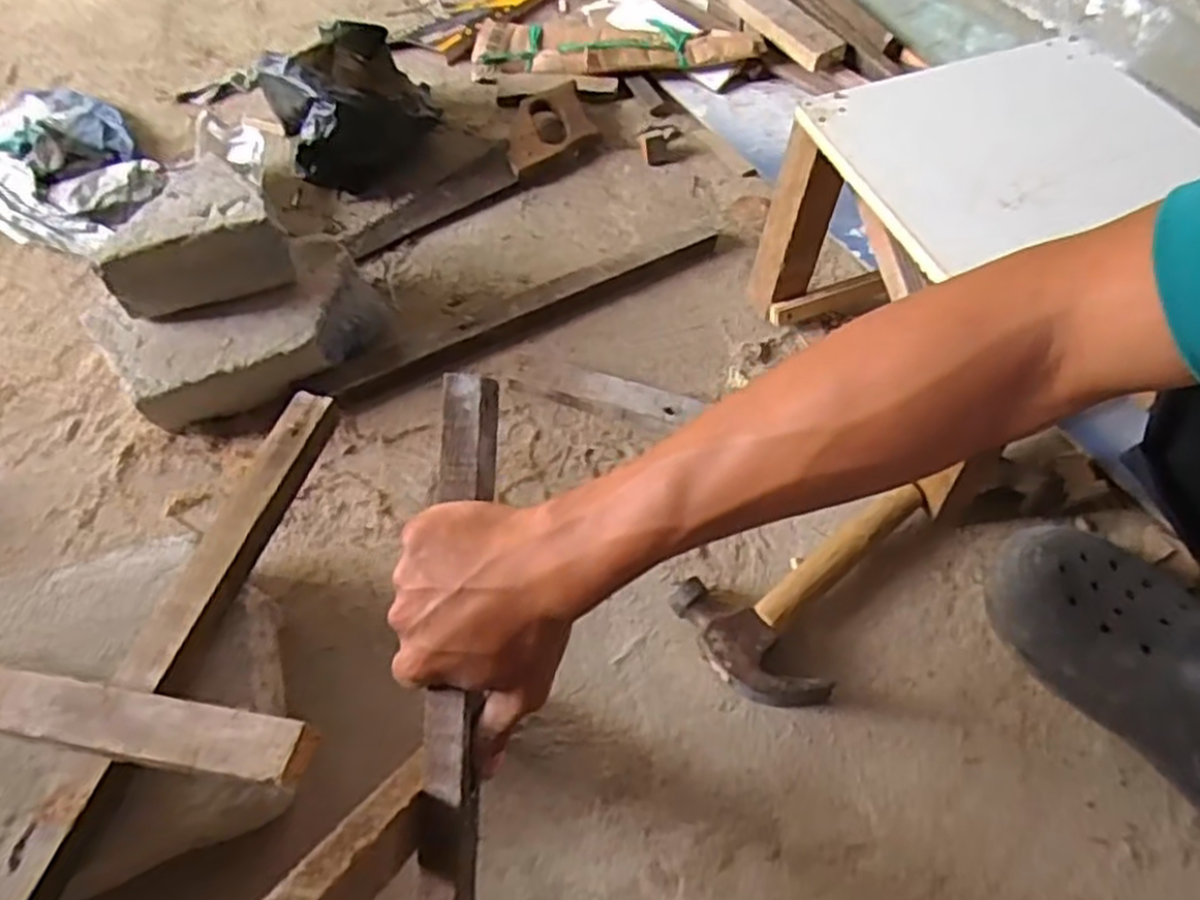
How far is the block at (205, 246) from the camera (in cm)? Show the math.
Endpoints: (105, 288), (265, 198)
True size ≈ 15.4 cm
Apparent size = √((265 − 105)² + (288 − 198)²) = 184 px
Focal length ≈ 790 px
Distance = focal length × true size / apparent size = 790 × 15.4 / 184 = 66.1 cm
